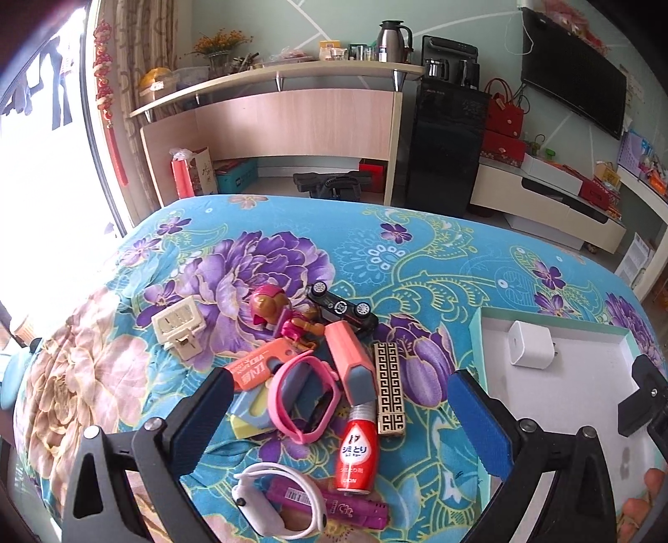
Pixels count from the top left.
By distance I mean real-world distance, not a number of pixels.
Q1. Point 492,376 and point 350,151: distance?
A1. 1.343 m

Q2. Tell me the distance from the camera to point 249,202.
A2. Roughly 0.407 m.

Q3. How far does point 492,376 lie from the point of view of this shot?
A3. Close to 0.194 m.

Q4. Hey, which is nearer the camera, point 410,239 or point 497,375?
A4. That's point 497,375.

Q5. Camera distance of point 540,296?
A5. It's about 0.262 m away.

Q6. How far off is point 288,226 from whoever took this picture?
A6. Point 288,226 sits about 0.350 m away.

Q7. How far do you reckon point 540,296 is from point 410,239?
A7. About 0.197 m, straight-line.

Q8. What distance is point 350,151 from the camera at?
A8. Approximately 1.233 m.

